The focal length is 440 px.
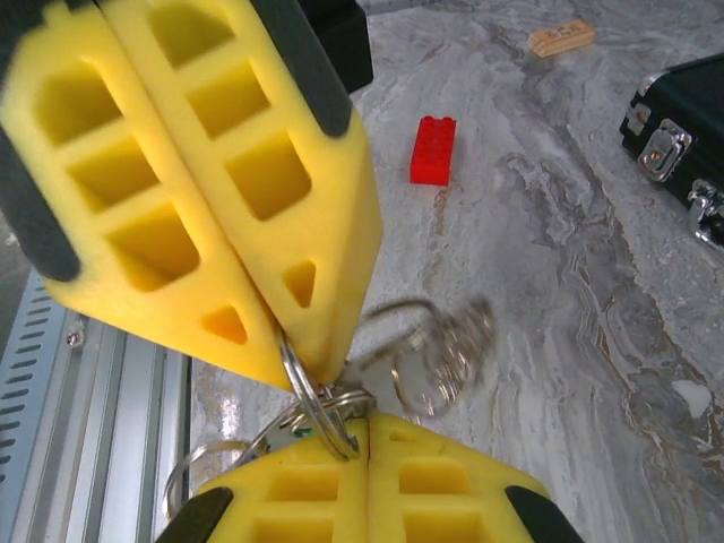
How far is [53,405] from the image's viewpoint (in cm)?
28.4

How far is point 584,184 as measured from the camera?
0.35 m

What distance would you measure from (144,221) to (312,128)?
0.03m

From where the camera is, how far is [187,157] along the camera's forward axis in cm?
6.1

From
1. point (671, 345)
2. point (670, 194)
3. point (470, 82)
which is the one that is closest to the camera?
point (671, 345)

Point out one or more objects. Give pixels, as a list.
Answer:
- keyring [322, 413]

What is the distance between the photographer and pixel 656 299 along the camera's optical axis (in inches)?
11.31

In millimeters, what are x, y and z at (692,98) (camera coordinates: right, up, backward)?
(224, 118, -298)

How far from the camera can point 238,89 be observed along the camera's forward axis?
0.209ft

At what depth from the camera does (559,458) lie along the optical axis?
0.24m

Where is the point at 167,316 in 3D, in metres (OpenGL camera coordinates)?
(-0.027, -0.006, -0.061)

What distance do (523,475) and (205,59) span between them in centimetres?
7.7

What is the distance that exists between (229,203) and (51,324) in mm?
338

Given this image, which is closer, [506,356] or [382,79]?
[506,356]

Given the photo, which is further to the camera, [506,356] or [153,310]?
[506,356]

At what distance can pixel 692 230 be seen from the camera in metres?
0.31

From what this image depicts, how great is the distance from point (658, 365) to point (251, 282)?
0.925 feet

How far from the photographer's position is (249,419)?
0.876 feet
